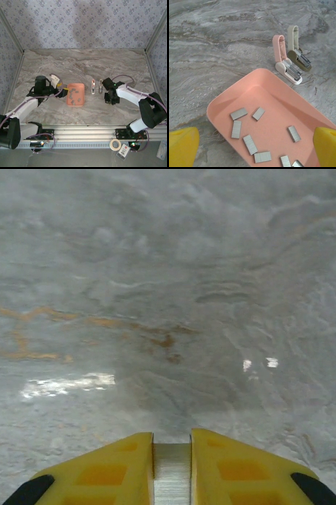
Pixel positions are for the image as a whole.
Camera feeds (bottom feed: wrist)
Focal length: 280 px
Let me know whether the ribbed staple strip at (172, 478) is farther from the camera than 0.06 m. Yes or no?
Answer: yes
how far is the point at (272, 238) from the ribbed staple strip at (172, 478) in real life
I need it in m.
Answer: 0.084
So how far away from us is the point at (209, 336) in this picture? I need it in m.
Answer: 0.097
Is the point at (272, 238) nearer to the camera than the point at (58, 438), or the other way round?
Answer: point at (272, 238)
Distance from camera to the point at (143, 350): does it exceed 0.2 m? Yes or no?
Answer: no
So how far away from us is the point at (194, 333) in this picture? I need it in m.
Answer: 0.096
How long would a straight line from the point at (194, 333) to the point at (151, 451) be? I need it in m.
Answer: 0.040
